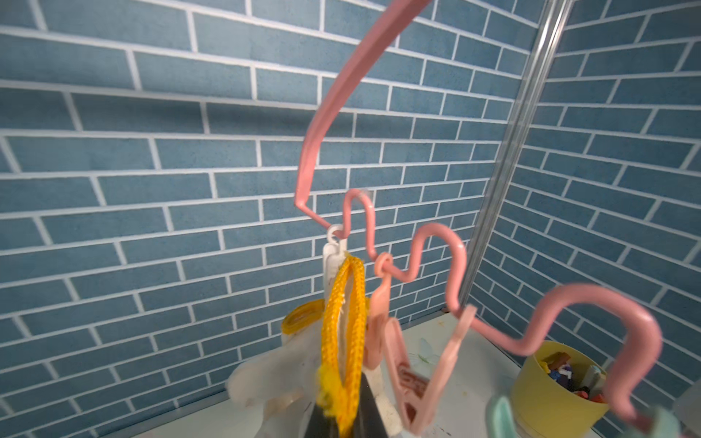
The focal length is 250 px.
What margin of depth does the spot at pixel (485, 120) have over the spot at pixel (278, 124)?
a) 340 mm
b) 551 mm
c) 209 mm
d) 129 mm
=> c
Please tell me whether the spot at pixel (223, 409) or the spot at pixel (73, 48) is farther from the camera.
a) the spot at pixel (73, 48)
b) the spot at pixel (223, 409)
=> b
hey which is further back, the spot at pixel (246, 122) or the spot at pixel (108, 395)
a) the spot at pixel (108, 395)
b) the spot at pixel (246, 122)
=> a
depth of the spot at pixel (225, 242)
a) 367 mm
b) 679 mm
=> a
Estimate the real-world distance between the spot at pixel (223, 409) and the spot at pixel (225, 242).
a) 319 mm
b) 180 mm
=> a
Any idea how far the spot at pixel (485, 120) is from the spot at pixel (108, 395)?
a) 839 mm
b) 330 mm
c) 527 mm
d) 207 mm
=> a
